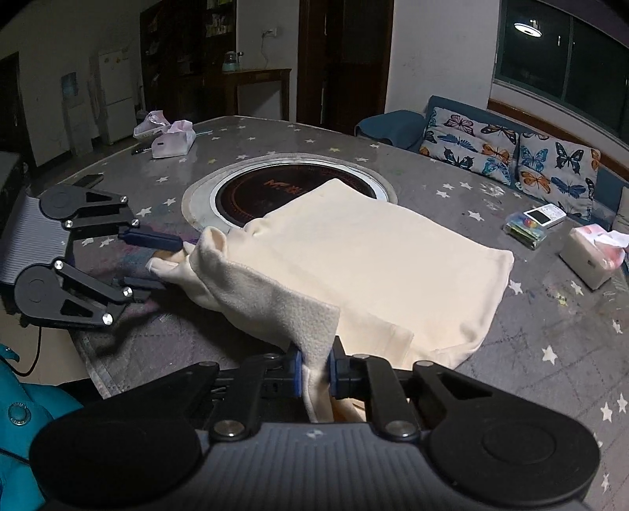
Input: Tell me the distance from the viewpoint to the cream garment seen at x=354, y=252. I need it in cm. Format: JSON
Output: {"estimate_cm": 31}
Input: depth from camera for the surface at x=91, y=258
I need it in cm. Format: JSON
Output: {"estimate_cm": 30}
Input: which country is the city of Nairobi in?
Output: Kenya
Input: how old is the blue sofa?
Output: I can't tell the sofa's age from a photo.
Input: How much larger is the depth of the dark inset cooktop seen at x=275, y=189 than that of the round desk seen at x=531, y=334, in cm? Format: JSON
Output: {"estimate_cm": 21}
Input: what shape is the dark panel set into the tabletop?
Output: It's round, with a light ring around it.
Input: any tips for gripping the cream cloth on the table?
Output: Pinch it gently at an edge or fold and lift slowly so it doesn't snag or bunch up.
